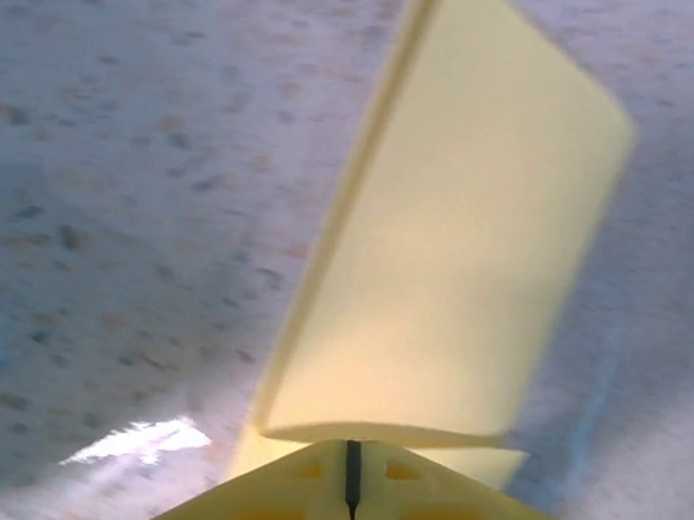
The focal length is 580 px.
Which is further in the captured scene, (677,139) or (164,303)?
(677,139)

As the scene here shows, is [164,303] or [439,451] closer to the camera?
[164,303]

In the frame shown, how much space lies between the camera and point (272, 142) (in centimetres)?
9.6

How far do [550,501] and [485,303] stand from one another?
0.113 meters

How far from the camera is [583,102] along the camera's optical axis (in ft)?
0.498

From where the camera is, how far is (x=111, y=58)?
0.253 ft

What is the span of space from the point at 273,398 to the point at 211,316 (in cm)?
2.5

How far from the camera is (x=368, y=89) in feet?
0.347

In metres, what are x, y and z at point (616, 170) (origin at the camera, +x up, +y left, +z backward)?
(0.027, -0.082, -0.174)

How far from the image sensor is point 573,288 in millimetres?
179

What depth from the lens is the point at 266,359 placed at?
109 millimetres

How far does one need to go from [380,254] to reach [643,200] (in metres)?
0.118

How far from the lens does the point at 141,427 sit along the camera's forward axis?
0.317 feet

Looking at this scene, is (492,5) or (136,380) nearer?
(136,380)

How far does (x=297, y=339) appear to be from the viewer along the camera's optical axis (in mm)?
113

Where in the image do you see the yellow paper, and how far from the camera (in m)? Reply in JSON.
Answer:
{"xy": [449, 232], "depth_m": 0.133}

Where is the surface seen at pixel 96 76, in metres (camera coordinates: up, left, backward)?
(0.025, 0.034, -0.077)

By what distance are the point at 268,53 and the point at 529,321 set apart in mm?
113
